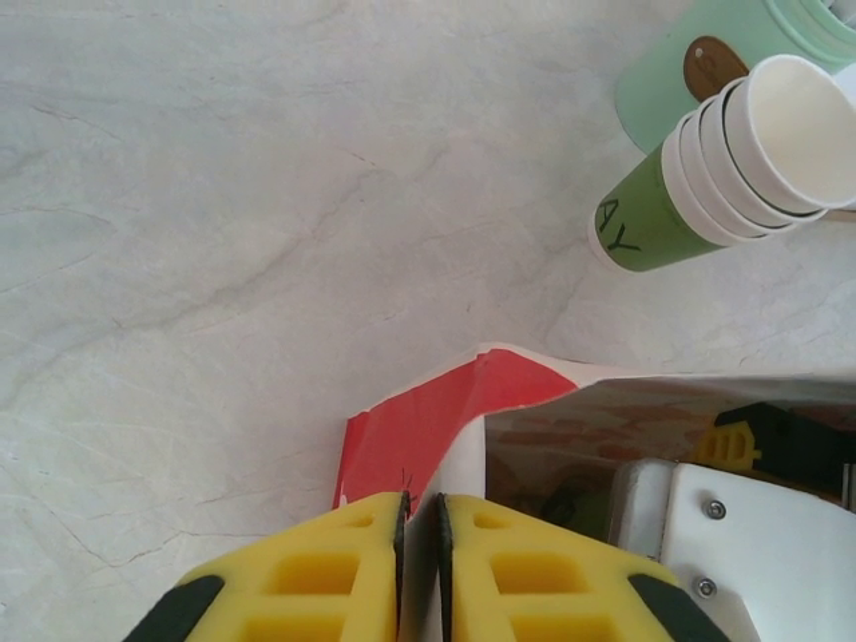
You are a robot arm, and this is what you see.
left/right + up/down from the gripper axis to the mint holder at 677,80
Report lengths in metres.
0.192 m right, 0.064 m up.
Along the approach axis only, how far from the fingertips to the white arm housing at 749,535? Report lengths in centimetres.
3.0 cm.
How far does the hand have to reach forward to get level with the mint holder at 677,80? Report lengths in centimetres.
35.9 cm.
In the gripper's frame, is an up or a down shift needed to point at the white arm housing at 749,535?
Down.
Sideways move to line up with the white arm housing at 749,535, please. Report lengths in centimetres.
8.6 cm right.
